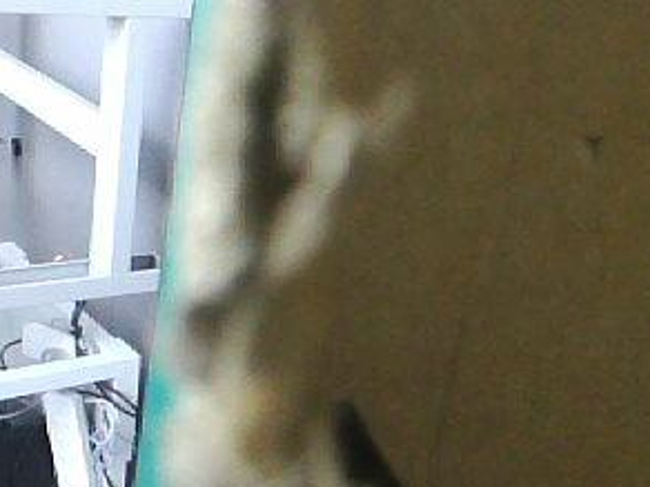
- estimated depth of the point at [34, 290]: 87.6 in
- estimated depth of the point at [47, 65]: 103.7 in
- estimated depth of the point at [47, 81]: 101.3 in
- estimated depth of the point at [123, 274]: 91.2 in
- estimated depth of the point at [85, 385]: 94.8 in
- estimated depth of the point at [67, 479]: 97.7 in
